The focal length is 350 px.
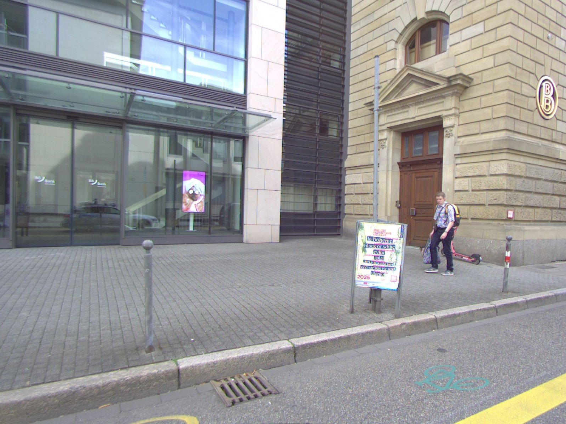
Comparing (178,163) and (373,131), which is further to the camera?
(178,163)

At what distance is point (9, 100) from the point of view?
27.5ft

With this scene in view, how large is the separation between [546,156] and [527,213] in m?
1.97

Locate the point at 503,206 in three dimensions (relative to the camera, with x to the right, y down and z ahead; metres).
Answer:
(5.87, -0.15, 9.09)

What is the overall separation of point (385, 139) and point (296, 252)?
5.69m

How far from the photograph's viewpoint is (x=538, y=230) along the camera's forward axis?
9979mm

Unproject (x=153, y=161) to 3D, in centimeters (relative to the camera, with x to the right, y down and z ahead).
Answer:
(-1074, -406, 2940)

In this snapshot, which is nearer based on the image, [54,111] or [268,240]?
[54,111]

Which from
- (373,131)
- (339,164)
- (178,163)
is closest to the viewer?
(373,131)

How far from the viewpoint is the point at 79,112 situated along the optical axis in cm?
923

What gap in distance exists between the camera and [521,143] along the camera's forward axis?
9.32 meters

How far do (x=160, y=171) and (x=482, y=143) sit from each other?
25138 mm

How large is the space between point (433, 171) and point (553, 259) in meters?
4.23

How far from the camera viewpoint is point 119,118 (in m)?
9.71

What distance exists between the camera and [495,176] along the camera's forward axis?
9.21 metres

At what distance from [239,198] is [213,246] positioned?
7.47 ft

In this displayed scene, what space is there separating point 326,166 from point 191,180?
64.7ft

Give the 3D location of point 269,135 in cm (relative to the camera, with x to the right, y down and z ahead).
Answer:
(-45, -246, 1164)

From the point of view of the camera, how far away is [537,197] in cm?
991

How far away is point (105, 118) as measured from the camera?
9600mm

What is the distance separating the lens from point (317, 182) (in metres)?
13.9

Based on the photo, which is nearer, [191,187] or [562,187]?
[562,187]

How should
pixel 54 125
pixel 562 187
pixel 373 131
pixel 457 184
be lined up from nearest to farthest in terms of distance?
pixel 373 131 < pixel 457 184 < pixel 562 187 < pixel 54 125
